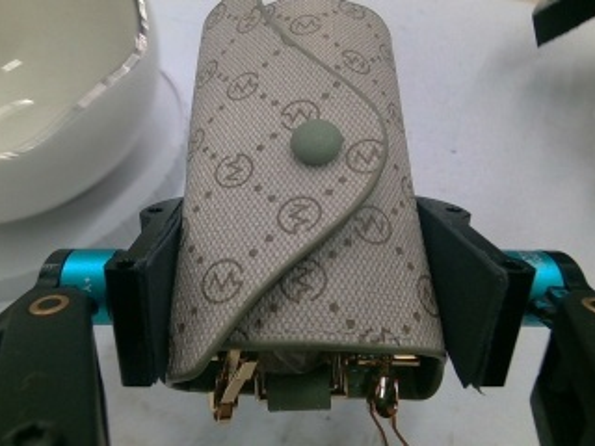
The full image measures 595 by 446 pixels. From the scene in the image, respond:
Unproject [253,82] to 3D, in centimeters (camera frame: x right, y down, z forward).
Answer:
(-1.0, -3.0, 8.6)

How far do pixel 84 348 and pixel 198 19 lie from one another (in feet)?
0.954

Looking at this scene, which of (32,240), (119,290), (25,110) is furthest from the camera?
(25,110)

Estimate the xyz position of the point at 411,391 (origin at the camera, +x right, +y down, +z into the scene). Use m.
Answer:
(0.022, 0.033, 0.080)

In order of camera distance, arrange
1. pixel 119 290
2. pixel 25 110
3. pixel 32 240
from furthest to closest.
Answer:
pixel 25 110
pixel 32 240
pixel 119 290

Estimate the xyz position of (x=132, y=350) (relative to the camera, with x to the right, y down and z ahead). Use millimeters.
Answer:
(-28, 22, 67)

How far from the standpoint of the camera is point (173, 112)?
21.0cm

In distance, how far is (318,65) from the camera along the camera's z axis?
0.087 metres

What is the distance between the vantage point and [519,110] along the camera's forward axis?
0.240 m

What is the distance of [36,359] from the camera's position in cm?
5.1

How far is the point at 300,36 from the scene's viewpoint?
98 millimetres

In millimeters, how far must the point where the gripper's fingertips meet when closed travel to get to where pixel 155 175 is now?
102

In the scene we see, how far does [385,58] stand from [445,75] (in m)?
0.177

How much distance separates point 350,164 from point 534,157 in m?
0.184

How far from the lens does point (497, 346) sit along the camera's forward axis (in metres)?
0.071

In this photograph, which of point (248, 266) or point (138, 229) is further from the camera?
point (138, 229)

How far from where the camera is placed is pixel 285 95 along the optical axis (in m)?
0.084

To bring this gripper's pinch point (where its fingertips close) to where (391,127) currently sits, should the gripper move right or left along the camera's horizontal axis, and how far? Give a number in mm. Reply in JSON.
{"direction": "right", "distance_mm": 20}

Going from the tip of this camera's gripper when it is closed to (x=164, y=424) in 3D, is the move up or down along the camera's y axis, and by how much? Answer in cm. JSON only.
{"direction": "down", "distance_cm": 6.3}

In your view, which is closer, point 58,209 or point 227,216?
point 227,216

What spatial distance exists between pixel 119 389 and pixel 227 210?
10.7 cm

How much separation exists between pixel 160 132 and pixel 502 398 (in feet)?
0.611

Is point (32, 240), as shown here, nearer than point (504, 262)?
No

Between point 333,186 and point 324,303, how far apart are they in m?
0.021

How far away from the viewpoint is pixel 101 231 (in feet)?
0.546

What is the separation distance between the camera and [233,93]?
0.086 metres

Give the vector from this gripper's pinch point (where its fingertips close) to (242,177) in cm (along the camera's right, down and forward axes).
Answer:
(-1.1, -1.6, -3.8)
